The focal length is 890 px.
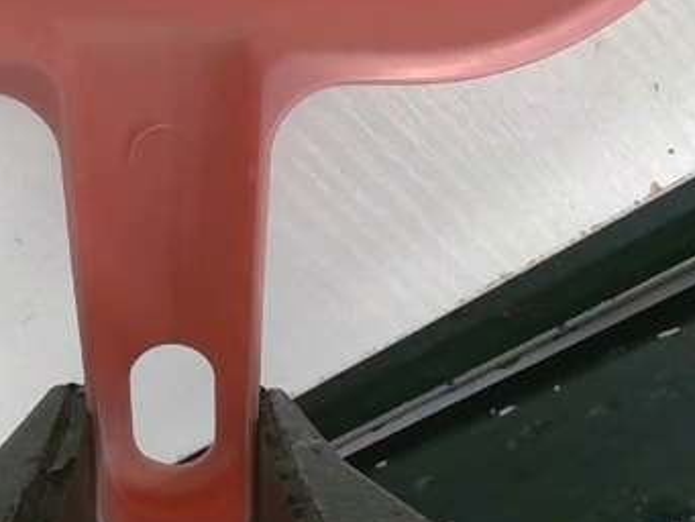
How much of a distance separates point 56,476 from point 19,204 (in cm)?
12.9

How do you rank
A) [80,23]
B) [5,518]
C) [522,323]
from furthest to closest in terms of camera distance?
[522,323] > [80,23] > [5,518]

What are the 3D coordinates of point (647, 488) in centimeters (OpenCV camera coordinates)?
(8.1, 6.3, 26.1)

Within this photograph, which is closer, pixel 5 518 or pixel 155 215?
pixel 5 518

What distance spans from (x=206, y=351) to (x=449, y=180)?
91mm

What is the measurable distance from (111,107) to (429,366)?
14.3 centimetres

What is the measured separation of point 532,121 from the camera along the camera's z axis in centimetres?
19.5

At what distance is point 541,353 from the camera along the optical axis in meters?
0.239

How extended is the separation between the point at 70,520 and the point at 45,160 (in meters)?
0.129

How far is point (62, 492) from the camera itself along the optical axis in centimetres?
9.1

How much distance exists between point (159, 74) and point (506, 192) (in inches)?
4.30

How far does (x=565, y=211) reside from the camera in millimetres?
207

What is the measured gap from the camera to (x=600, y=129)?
0.644ft

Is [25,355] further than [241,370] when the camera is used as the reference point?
Yes

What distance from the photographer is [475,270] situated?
0.712 ft

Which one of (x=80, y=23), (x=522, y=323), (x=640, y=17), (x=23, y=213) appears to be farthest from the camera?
(x=522, y=323)

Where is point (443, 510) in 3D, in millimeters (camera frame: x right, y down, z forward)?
(28, 75, 271)

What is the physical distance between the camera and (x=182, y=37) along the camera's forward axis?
0.112 meters

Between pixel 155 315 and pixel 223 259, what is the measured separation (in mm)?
13

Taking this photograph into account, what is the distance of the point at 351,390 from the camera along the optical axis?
242 mm

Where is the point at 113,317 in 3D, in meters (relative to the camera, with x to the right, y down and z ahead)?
(-0.034, 0.008, 0.123)

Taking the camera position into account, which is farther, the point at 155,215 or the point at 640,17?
the point at 640,17

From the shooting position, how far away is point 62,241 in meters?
0.215
